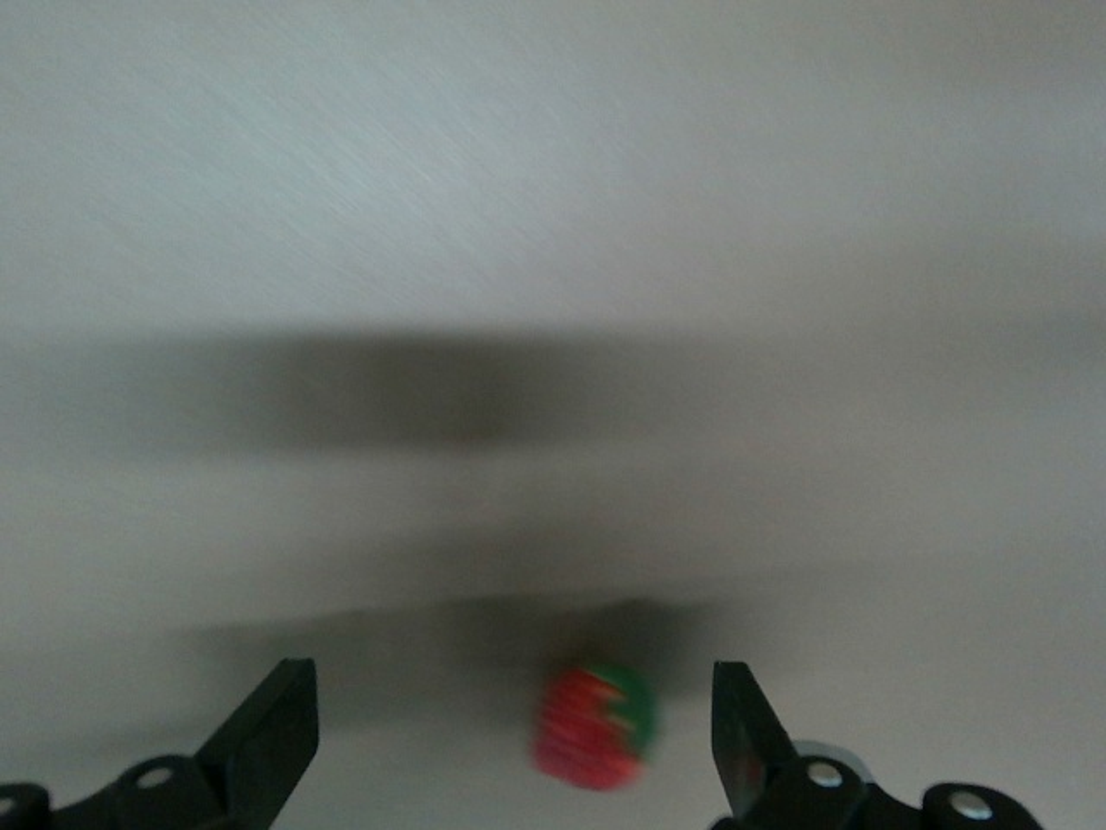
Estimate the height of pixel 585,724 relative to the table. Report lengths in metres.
0.016m
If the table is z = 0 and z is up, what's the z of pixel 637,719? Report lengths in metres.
0.015m
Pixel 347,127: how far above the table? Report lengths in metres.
0.000m
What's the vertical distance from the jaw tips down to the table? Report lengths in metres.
0.023m
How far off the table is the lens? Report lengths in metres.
0.169m
